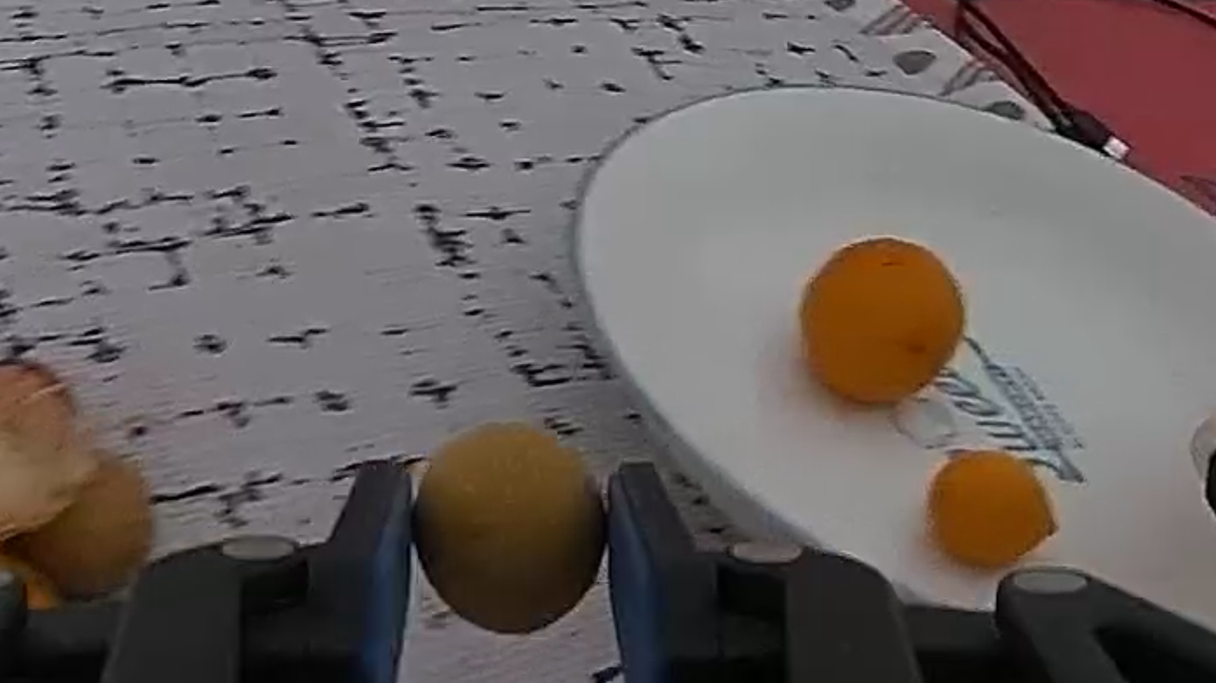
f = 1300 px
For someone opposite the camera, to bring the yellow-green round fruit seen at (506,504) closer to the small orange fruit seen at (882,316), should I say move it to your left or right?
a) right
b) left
b
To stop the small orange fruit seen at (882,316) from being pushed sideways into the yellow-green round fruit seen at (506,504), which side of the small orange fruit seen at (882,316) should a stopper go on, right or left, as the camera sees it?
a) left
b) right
a
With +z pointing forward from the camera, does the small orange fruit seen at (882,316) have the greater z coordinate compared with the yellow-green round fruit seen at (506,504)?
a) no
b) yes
b
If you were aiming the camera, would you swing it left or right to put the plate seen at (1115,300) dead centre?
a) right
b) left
a
